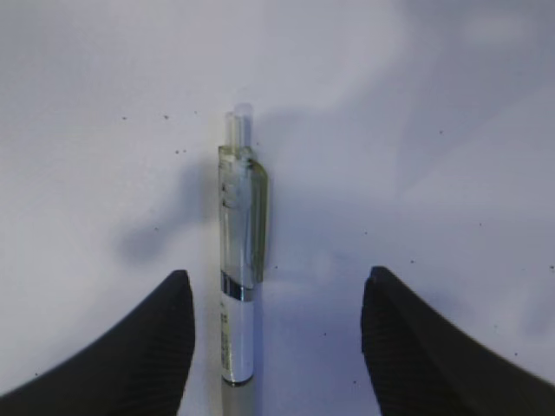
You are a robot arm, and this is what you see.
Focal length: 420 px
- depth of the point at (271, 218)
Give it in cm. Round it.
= 15
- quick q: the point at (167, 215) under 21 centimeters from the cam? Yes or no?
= Yes
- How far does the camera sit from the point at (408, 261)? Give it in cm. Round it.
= 15
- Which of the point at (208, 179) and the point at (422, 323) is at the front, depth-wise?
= point at (422, 323)
